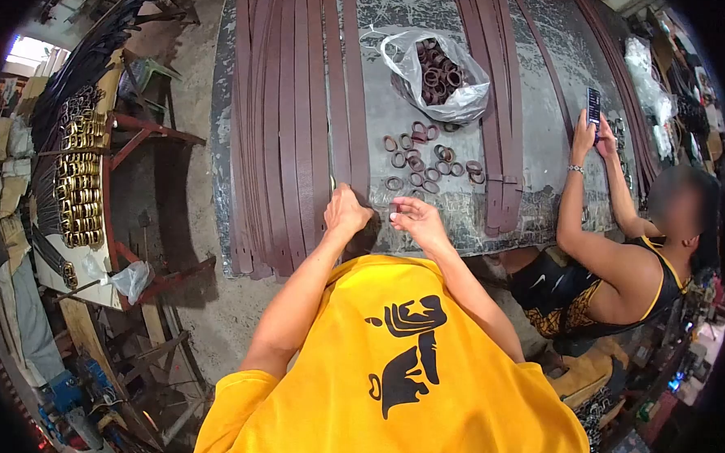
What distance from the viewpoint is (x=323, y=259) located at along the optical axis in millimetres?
383

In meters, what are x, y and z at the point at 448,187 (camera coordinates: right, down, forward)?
(0.185, -0.083, 0.517)

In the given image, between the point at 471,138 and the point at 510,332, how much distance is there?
0.411 meters

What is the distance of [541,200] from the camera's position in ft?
1.684

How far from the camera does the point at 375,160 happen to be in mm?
513

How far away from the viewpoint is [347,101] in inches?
19.65

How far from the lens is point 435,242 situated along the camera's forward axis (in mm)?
399

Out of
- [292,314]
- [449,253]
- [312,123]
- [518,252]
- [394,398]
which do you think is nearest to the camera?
[394,398]

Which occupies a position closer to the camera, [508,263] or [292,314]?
[292,314]

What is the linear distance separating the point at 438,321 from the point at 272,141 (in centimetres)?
46.2

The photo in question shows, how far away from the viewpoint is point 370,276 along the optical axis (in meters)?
0.395

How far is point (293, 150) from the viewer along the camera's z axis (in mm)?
497

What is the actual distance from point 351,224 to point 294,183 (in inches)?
6.71

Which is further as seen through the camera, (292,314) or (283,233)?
(283,233)

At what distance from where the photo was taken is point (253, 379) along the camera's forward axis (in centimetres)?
22.2

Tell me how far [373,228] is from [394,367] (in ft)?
1.089

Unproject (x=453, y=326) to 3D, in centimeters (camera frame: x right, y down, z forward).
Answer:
(11.0, 11.9, 27.0)

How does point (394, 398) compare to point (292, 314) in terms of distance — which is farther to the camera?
point (292, 314)

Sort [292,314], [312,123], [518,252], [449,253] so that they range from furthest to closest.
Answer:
[518,252] → [312,123] → [449,253] → [292,314]

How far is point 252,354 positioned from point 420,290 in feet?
0.821

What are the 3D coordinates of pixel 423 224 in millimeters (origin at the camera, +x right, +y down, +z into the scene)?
(101, -4, 412)

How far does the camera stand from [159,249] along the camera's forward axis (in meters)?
1.256

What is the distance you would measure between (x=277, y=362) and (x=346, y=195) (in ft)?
0.992
